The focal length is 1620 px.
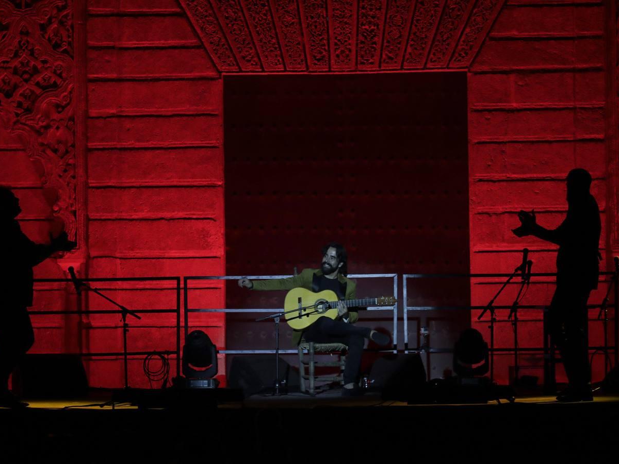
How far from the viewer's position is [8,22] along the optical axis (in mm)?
17688

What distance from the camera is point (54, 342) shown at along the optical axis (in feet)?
57.7

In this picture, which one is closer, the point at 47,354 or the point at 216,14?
the point at 47,354

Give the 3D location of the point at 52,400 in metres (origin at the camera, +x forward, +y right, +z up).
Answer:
(13.48, -2.13, -1.40)

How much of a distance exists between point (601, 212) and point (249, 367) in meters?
4.22

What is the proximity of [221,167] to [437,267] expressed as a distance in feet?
8.65

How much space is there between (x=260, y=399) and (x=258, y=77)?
5.93 metres

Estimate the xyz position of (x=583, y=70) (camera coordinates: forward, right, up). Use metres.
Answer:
(17.42, 2.94, 1.73)

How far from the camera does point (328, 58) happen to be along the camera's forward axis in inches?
705

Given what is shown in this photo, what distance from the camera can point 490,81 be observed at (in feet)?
57.9

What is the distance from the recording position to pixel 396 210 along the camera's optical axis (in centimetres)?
1807

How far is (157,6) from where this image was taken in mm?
17836

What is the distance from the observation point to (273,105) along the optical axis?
717 inches

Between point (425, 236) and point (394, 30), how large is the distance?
2328 millimetres

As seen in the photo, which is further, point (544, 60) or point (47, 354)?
point (544, 60)

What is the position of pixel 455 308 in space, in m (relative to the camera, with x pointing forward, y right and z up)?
(15.39, 1.38, -0.72)

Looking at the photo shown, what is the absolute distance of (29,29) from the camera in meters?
17.7

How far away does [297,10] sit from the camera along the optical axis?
17.2 meters

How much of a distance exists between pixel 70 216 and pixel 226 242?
179cm

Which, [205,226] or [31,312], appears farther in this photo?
[205,226]

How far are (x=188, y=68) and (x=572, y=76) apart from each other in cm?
420
